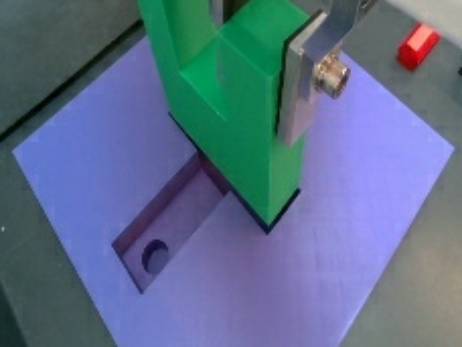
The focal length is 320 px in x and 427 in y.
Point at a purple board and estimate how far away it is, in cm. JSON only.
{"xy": [242, 321], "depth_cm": 18.6}
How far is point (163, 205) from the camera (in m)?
0.232
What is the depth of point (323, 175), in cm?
22.1
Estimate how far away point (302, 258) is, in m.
0.199
